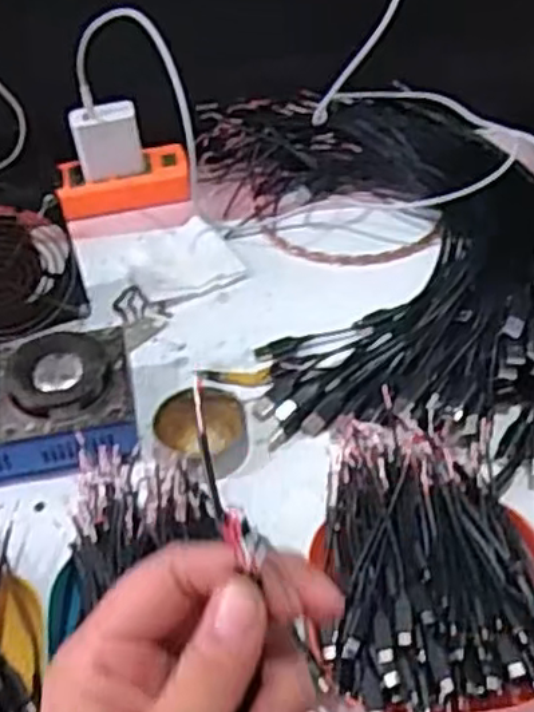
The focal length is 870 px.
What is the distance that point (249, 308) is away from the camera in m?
0.697

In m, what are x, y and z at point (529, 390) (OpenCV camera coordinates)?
(0.175, 0.023, 0.581)

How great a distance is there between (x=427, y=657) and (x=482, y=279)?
301mm

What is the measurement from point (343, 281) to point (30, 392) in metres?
0.269

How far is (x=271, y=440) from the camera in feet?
1.950

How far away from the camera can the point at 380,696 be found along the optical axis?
1.426 ft

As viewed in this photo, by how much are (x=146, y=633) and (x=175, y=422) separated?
1.133ft

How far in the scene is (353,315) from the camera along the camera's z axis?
68.1 cm

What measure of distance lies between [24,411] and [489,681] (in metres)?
0.339

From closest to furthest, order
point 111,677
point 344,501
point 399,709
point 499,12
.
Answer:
point 111,677 → point 399,709 → point 344,501 → point 499,12

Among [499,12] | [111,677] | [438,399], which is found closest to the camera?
[111,677]

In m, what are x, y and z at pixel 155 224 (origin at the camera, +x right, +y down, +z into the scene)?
(-0.102, -0.121, 0.812)

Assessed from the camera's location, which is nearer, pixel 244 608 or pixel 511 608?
pixel 244 608

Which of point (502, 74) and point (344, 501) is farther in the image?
point (502, 74)

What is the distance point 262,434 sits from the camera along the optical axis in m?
0.605

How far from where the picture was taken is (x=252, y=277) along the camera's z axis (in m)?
0.720

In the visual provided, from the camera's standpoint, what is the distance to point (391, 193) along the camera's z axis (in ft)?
2.552

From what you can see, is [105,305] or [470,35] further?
[470,35]

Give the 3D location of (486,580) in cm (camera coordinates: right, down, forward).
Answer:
(11.7, 11.9, 45.6)

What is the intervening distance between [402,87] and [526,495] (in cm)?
42.0

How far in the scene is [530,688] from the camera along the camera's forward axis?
43.8cm

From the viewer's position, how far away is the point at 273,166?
2.622 ft

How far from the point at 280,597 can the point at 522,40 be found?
2.249 ft
